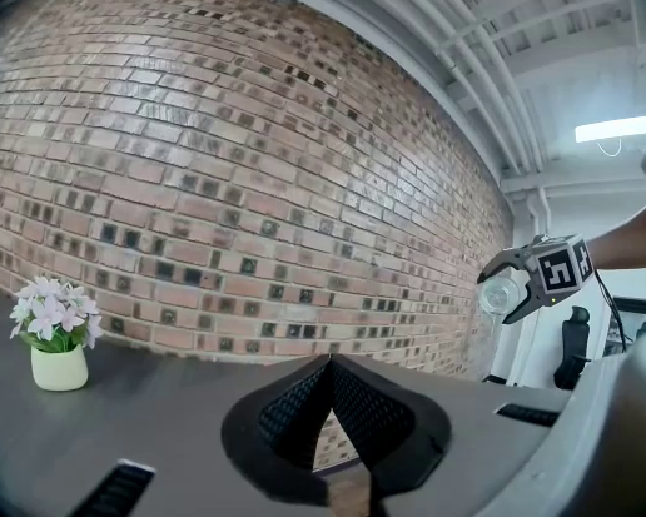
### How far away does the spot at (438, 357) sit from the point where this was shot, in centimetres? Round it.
102

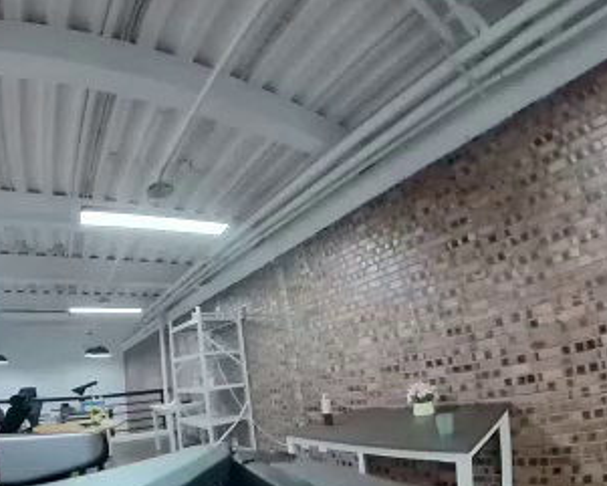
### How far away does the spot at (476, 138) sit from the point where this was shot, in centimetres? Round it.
197

